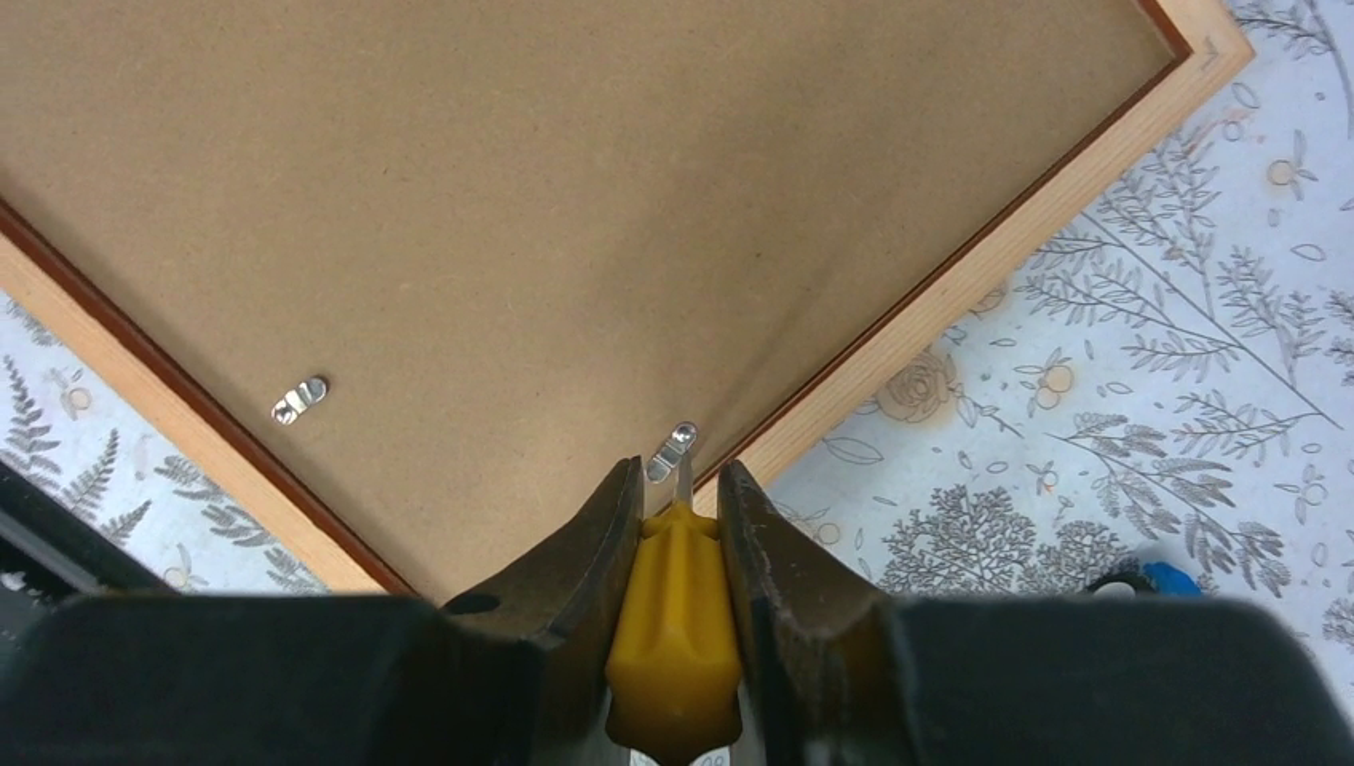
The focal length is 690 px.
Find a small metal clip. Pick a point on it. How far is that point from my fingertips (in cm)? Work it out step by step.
Where the fingertips would meet: at (679, 475), depth ≈ 14.9 cm
Small metal clip: at (302, 398), depth ≈ 23.5 cm
Ahead = object depth - fingertip depth = 23.5 - 14.9 = 8.6 cm
Right of the fingertips ≈ -12.9 cm
Down from the fingertips ≈ -1.6 cm
Straight-line distance = √(ahead² + right² + down²) = √(8.6² + (-12.9)² + (-1.6)²) = 15.6 cm
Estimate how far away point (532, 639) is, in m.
0.040
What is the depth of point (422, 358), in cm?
23.3
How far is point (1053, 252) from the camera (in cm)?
23.4
